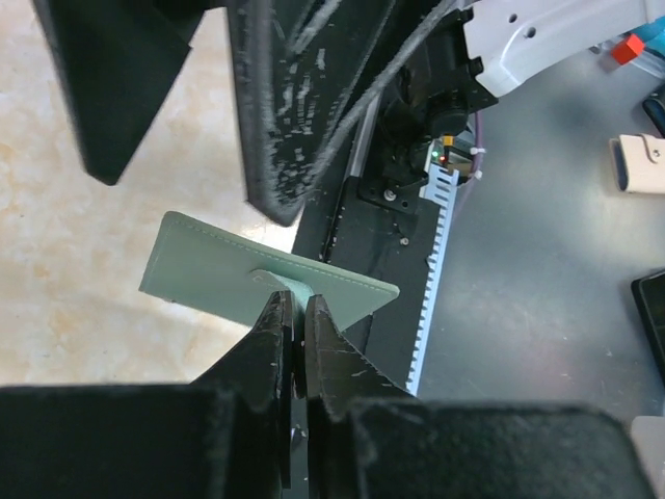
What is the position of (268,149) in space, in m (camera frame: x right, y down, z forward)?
(-0.013, -0.021, 0.092)

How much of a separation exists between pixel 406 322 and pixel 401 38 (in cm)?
39.6

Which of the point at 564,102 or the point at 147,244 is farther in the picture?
the point at 564,102

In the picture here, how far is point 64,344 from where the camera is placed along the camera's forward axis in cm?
36.5

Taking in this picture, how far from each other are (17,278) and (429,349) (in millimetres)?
399

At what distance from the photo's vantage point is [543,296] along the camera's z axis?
55.0 cm

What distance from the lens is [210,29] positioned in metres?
0.466

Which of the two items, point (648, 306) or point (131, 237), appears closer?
point (131, 237)

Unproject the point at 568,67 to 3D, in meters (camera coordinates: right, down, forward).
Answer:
(0.325, -0.252, 0.642)

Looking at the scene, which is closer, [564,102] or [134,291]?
[134,291]

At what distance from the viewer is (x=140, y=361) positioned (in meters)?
0.385

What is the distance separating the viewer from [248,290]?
7.59 inches

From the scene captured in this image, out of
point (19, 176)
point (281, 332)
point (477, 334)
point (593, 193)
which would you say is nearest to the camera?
point (281, 332)

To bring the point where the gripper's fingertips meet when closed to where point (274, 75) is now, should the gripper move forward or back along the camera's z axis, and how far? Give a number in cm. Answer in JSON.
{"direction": "back", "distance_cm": 6.0}

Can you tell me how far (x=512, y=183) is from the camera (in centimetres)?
56.8

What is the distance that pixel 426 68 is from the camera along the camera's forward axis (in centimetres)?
39.5

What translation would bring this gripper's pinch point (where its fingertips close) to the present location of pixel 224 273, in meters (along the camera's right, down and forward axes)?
(-0.033, -0.009, 0.035)

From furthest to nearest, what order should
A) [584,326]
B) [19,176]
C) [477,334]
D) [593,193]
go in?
[593,193] > [584,326] > [477,334] > [19,176]

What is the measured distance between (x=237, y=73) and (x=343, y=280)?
0.374ft

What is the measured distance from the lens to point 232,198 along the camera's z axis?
44.2 cm

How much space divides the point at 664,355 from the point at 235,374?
0.668 metres

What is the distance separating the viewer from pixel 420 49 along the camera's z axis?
0.402 meters

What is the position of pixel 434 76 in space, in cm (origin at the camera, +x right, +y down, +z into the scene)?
(8.6, -14.7, 38.9)

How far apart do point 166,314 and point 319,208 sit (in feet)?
0.623

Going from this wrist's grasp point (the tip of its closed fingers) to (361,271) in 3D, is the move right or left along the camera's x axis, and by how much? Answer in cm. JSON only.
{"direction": "right", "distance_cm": 4.0}

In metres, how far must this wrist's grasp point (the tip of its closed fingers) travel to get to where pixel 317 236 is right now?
0.326
